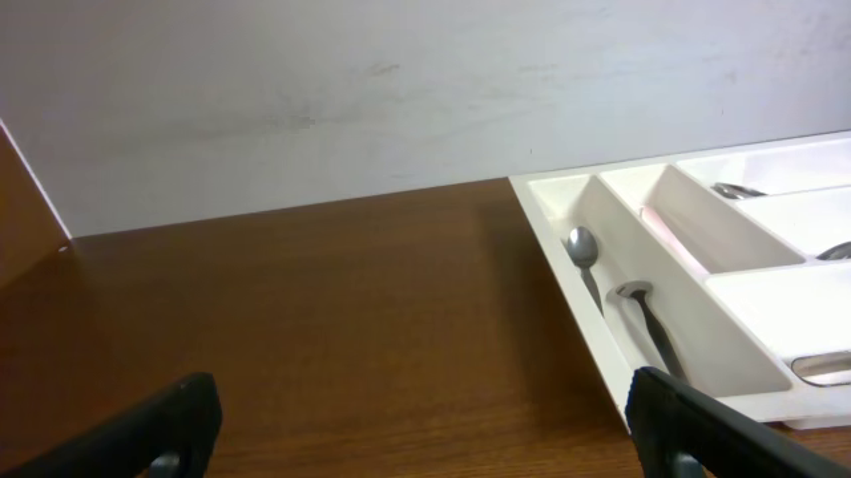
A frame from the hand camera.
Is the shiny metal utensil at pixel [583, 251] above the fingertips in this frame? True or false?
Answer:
True.
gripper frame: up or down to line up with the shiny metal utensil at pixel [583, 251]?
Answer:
Go down.
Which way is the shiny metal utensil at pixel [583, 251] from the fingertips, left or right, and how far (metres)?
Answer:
0.153 m to the right or so.
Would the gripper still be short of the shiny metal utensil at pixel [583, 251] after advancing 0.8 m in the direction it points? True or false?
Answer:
False.
